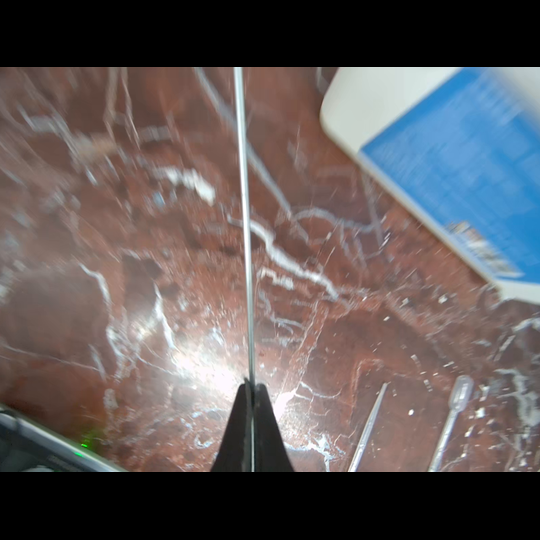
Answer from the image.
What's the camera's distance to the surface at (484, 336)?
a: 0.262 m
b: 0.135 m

a

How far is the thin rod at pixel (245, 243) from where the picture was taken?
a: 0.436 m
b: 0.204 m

b

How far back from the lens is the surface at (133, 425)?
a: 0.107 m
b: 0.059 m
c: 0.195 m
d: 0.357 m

c

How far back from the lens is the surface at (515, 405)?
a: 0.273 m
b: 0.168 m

a

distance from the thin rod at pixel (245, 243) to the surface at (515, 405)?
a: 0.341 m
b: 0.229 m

a

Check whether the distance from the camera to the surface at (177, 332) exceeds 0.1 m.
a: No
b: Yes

b

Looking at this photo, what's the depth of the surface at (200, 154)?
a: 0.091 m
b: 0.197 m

b

